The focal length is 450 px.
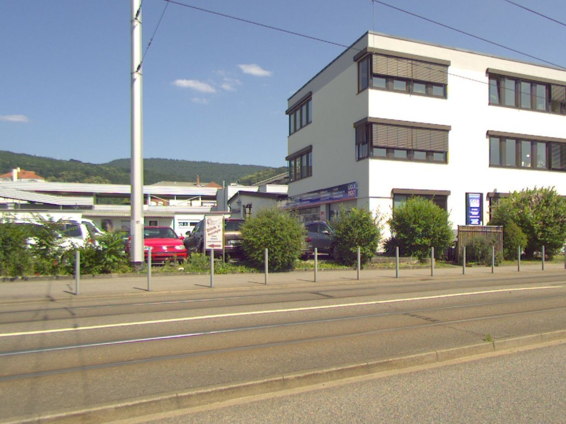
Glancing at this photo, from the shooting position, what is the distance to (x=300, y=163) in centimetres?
3233

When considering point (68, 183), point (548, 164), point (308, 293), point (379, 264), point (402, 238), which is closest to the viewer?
point (308, 293)

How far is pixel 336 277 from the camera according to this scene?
41.8ft

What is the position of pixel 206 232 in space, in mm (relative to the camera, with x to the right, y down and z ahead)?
(-2442, 649, 14772)

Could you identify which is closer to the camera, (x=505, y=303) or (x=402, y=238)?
(x=505, y=303)

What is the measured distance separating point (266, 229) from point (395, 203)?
767cm

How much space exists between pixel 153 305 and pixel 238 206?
41706 millimetres

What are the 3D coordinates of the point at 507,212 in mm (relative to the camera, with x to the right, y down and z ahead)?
(10789, 3, 20938)

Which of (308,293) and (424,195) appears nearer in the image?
(308,293)

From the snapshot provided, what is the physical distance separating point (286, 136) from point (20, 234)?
80.6ft

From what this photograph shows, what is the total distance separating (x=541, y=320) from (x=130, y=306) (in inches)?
271

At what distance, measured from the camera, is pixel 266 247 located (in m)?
14.6

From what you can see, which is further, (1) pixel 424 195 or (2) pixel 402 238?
(1) pixel 424 195

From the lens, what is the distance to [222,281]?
38.1 ft

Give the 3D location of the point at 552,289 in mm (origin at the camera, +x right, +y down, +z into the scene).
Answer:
(6367, 1741, 10136)

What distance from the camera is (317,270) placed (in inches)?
575

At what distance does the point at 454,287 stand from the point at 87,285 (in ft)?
28.2

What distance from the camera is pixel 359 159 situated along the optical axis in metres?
23.4

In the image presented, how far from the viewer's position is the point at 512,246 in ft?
68.9

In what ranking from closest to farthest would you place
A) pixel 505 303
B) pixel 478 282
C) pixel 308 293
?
1. pixel 505 303
2. pixel 308 293
3. pixel 478 282

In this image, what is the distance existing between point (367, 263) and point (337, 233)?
160 cm

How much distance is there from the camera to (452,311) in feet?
24.2

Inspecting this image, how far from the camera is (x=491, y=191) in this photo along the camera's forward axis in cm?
2512
